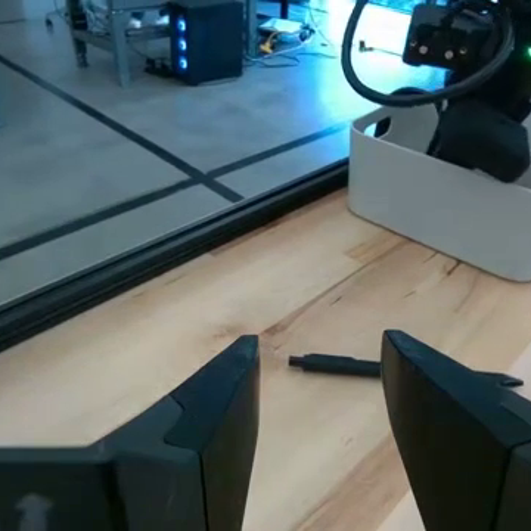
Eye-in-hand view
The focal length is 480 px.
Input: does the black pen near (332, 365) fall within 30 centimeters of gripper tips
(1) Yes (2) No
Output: (1)
